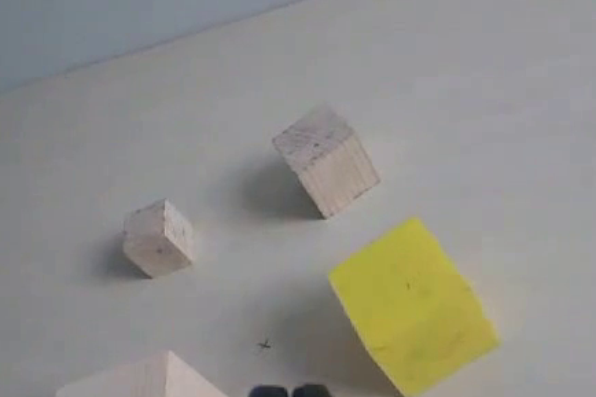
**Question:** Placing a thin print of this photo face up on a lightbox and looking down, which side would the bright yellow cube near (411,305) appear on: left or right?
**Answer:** right

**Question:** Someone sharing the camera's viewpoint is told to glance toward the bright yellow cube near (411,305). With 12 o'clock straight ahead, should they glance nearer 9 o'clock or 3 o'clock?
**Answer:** 3 o'clock

